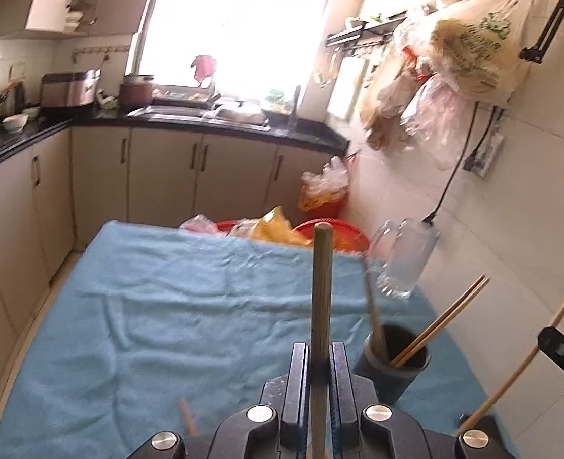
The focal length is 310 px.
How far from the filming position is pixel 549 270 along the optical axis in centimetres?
41.4

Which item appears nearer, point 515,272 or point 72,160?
point 515,272

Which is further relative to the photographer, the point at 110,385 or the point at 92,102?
the point at 92,102

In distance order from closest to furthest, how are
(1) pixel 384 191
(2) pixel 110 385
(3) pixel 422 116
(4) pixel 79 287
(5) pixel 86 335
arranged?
1. (2) pixel 110 385
2. (5) pixel 86 335
3. (4) pixel 79 287
4. (3) pixel 422 116
5. (1) pixel 384 191

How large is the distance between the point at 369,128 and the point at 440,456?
1.170 meters

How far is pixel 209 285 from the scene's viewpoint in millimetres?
509

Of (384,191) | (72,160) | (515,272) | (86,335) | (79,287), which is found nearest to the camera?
(86,335)

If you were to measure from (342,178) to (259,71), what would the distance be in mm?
1038

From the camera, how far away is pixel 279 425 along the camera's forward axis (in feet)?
0.242

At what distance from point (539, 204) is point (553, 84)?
0.896ft

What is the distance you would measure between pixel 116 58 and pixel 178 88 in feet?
1.624

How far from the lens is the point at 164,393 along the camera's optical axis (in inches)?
12.19

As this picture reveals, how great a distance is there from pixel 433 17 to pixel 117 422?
0.882 m

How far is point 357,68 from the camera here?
4.801ft

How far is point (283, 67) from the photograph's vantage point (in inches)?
72.38

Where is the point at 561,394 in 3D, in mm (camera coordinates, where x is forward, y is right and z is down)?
(315, 480, 270)

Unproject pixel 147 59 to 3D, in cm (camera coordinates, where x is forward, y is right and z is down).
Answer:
(170.8, -90.7, -114.2)

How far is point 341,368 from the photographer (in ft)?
0.317

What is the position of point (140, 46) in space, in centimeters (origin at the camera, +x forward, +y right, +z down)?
(164.0, -94.8, -121.4)

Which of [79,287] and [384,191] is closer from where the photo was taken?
[79,287]

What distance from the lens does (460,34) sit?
46.9cm

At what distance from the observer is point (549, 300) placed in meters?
0.402

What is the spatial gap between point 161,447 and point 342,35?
1785 millimetres
